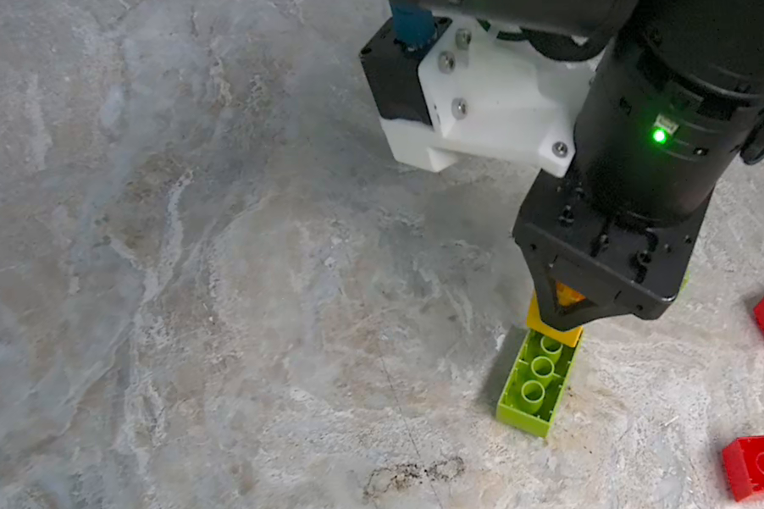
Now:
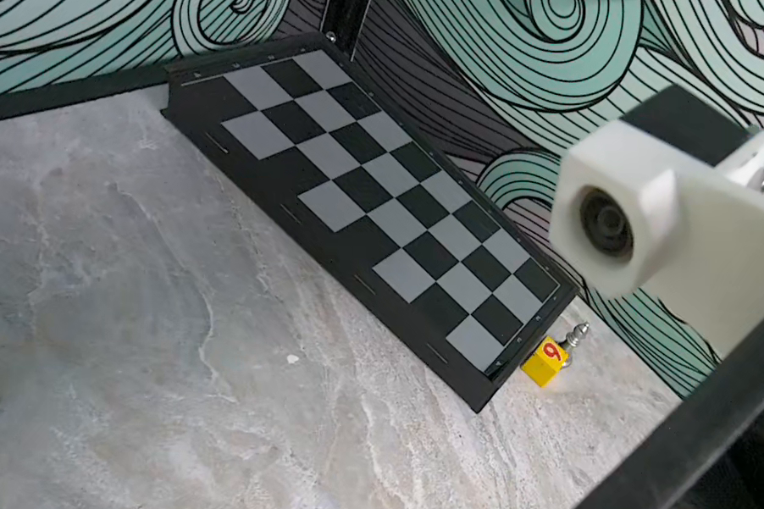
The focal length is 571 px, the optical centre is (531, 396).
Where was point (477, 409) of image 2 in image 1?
hidden
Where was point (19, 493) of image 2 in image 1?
[316, 125]
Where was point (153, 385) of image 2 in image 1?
hidden
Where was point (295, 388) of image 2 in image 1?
hidden
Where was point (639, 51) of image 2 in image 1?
out of view
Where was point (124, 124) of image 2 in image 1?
out of view
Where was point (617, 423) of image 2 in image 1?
out of view
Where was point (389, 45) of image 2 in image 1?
out of view
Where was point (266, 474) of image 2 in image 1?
hidden
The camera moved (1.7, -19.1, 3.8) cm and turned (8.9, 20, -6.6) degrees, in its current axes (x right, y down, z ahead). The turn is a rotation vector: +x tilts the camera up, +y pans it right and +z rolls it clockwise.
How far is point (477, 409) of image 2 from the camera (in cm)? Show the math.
Same point in image 1: hidden, so can't triangulate
Depth ≈ 49.8 cm
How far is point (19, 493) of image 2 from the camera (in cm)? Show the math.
Same point in image 1: (316, 125)
Lens distortion: small, but non-square pixels can throw off triangulation
Depth ≈ 31.1 cm
